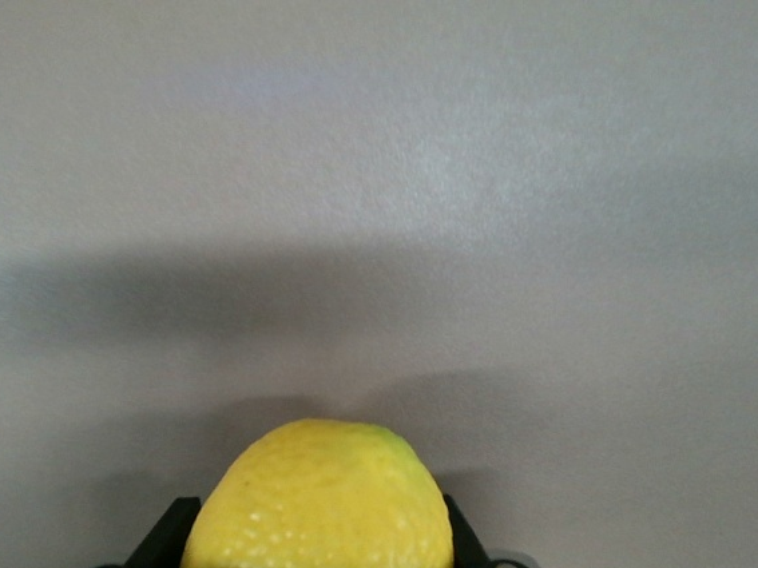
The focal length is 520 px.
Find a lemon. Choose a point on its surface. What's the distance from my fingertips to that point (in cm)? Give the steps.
Where the fingertips would meet: pixel (315, 511), depth ≈ 16.4 cm
Lemon: pixel (321, 540), depth ≈ 10.3 cm
Forward = object depth - fingertip depth = 10.3 - 16.4 = -6.1 cm
Right of the fingertips ≈ 0.5 cm
Down from the fingertips ≈ -1.6 cm
Distance = sqrt(forward^2 + right^2 + down^2) = sqrt((-6.1)^2 + 0.5^2 + (-1.6)^2) = 6.3 cm
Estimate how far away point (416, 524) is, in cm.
11.0
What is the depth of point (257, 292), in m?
0.15
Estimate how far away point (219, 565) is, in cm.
10.5
